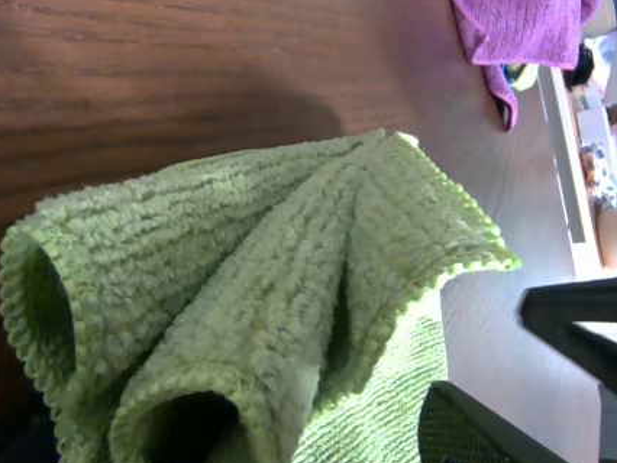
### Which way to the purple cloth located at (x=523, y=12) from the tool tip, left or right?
Right

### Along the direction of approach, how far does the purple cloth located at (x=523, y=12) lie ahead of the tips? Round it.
35 centimeters

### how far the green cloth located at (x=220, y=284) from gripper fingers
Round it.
3 centimeters

